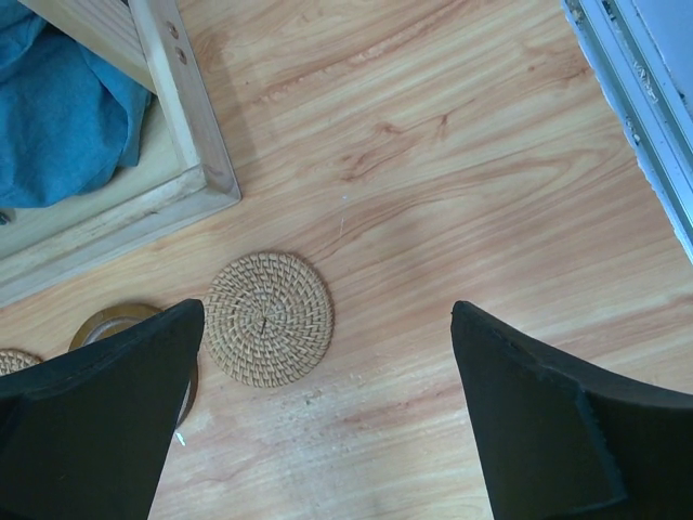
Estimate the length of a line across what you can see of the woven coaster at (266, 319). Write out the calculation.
Physical size ≈ 9.8 cm
Edges: (266, 387), (270, 252)
Size in pixels = sqrt((270 - 266)^2 + (387 - 252)^2) = 135 px
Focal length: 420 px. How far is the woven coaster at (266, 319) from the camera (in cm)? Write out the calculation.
Distance from the camera = focal length * physical size / size in pixels = 420 * 9.8 / 135 = 30.5 cm
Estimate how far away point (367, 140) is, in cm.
30.5
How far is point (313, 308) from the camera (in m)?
0.301
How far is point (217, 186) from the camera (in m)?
0.281
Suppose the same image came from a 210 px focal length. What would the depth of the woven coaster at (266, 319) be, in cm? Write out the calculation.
Distance from the camera = focal length * physical size / size in pixels = 210 * 9.8 / 135 = 15.2 cm
